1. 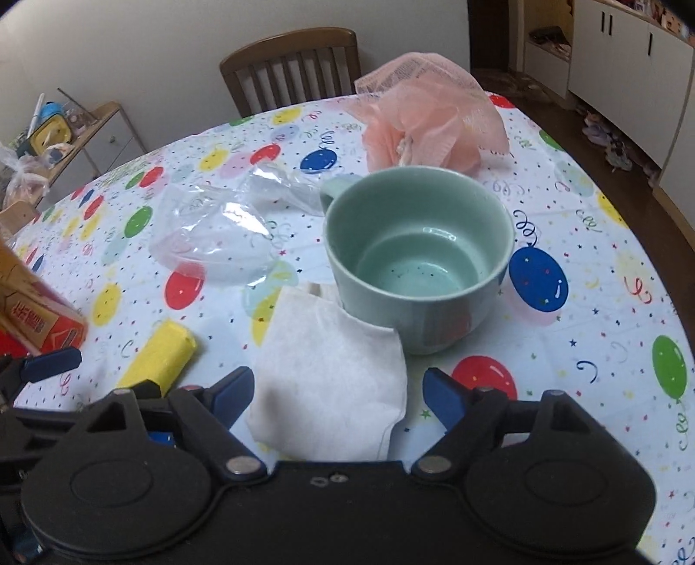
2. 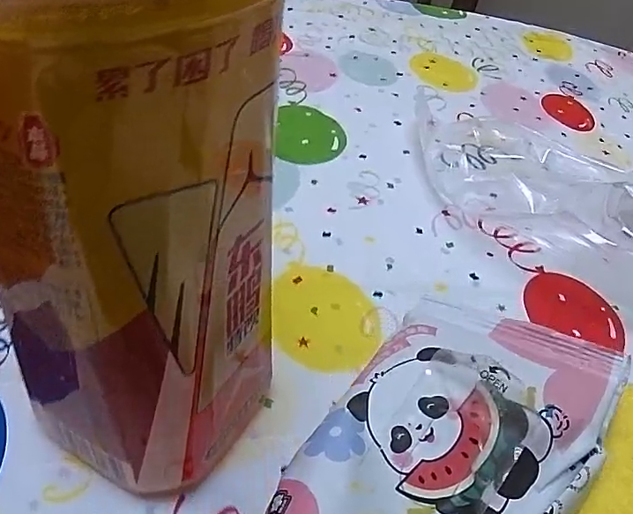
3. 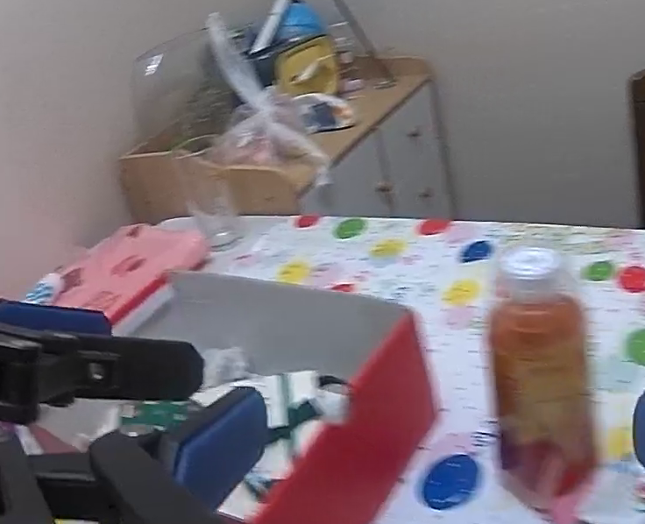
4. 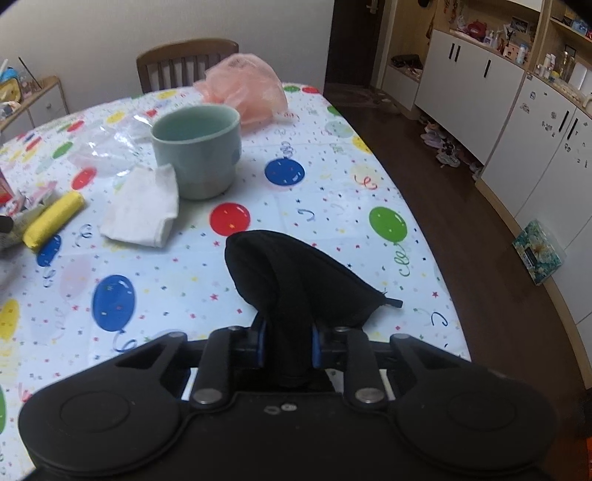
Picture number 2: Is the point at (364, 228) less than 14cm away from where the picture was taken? no
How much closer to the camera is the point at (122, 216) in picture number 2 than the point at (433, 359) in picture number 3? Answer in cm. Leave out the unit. 46.0
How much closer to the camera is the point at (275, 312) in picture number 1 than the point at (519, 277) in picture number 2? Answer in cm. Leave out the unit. 6.8
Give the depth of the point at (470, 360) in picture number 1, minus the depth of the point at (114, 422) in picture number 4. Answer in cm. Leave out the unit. 12.6
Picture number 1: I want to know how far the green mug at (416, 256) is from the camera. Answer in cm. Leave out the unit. 19.3
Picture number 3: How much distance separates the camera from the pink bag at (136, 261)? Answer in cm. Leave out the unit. 86.6
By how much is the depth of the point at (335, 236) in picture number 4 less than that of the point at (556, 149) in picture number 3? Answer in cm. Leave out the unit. 106.4
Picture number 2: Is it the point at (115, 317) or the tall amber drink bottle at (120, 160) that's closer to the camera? tall amber drink bottle at (120, 160)
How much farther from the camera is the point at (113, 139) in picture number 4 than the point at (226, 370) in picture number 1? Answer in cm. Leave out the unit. 13.9
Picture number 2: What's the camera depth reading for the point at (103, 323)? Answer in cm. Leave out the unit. 12.6
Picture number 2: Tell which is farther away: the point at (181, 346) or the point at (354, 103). point at (354, 103)
